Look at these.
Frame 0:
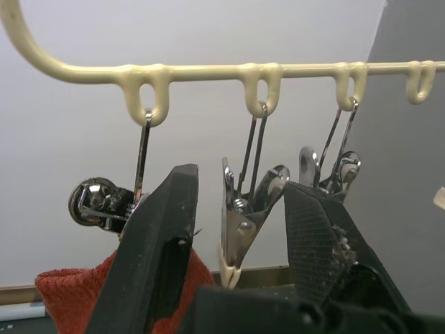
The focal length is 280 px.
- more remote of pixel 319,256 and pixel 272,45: pixel 272,45
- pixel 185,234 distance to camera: 67 millimeters
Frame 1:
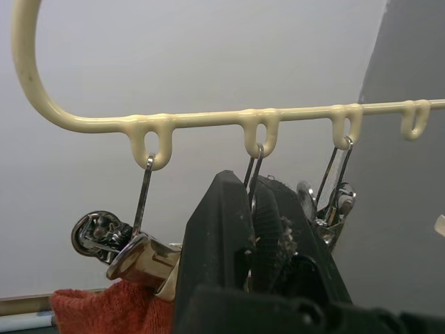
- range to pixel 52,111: 94 millimeters
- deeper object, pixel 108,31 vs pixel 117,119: pixel 108,31
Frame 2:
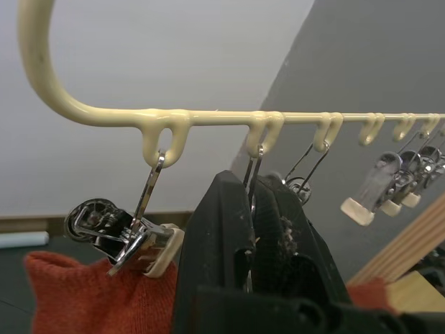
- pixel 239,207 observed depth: 74 millimeters
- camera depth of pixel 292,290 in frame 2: 65 millimeters
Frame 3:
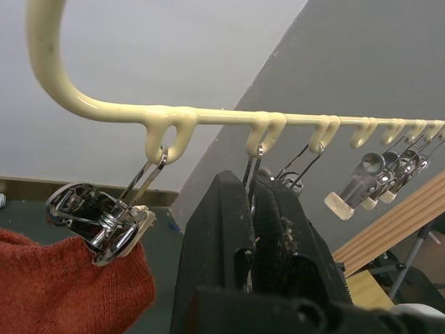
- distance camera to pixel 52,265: 122 millimeters
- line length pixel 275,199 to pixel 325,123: 64 millimeters
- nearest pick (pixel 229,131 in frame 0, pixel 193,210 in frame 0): pixel 193,210 in frame 0
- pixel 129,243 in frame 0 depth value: 64 millimeters
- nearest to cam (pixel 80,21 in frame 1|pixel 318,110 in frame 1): pixel 318,110 in frame 1
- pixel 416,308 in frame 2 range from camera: 338 millimeters
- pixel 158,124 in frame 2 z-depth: 83 millimeters
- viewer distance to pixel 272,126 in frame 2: 102 millimeters
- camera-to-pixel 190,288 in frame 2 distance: 63 millimeters
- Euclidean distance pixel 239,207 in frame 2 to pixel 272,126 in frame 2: 41 millimeters
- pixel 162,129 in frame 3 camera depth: 87 millimeters
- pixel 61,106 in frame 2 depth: 75 millimeters
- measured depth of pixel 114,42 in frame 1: 496 millimeters
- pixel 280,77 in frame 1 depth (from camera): 595 millimeters
